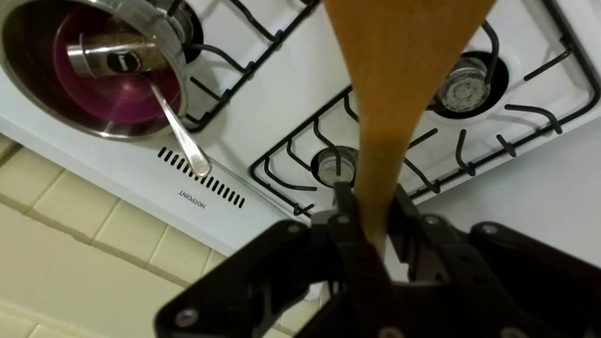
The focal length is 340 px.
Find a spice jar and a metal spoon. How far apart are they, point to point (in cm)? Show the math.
Spice jar: pixel (122, 56), depth ≈ 34.3 cm
Metal spoon: pixel (182, 140), depth ≈ 37.9 cm
Gap across the image ≈ 9.3 cm
Depth gap = 37.9 − 34.3 = 3.6 cm
Straight-line distance = √(gap across the image² + depth gap²) = √(9.3² + 3.6²) = 10.0 cm
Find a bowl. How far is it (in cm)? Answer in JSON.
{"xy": [111, 134], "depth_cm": 40.2}
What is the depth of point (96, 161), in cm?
47.0
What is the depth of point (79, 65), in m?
0.34
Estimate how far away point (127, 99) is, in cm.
39.8
